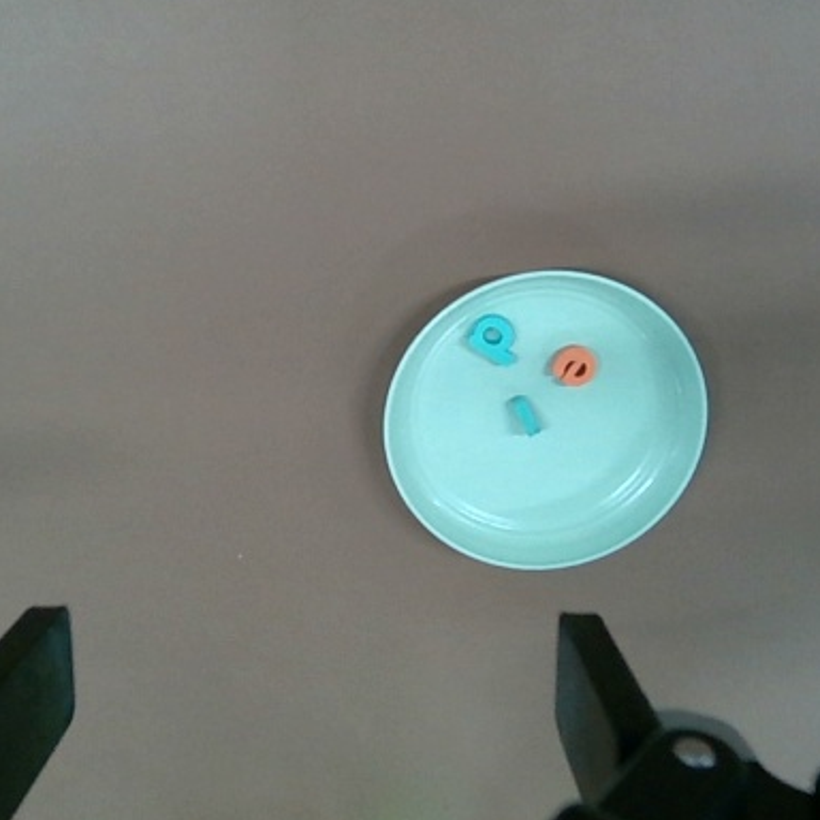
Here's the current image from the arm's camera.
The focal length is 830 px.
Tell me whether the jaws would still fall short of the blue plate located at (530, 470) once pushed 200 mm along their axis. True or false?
True
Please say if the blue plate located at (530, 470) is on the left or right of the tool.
Right
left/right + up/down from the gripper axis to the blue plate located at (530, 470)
114 mm right / 74 mm down
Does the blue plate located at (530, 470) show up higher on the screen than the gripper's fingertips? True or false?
True
